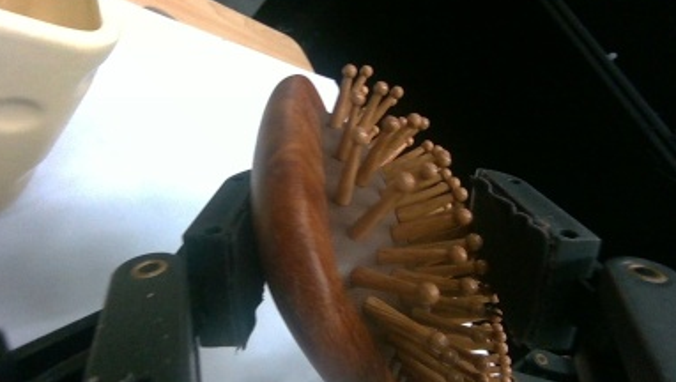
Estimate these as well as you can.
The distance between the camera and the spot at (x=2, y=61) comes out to 3.9 in.
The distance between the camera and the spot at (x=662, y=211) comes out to 33.7 in.
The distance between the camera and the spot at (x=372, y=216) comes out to 3.8 in.
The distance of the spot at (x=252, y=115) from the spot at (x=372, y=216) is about 11.1 in.
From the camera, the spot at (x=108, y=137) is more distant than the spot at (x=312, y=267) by 6.1 in.
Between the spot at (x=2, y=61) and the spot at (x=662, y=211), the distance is 43.9 in.
